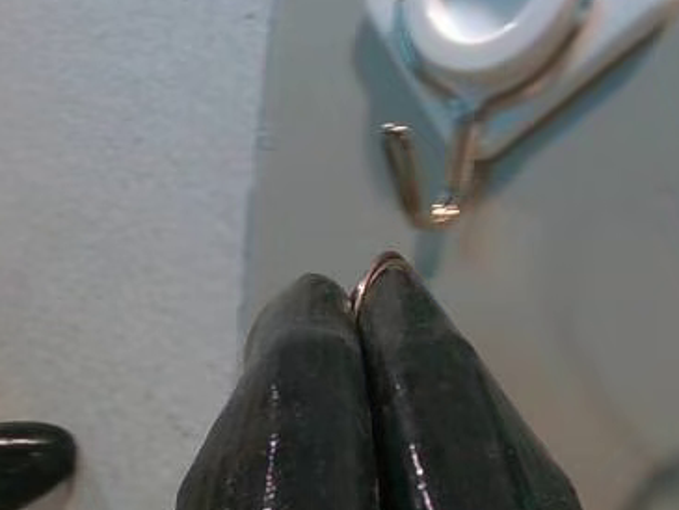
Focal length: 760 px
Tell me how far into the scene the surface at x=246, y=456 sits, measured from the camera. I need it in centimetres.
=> 6.3 cm
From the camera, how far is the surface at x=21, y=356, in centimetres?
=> 23.2 cm
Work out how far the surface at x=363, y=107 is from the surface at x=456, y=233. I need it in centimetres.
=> 3.2 cm
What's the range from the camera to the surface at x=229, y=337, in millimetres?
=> 173 mm
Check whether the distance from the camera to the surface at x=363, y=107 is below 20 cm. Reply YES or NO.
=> YES
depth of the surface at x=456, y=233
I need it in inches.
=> 5.4 in
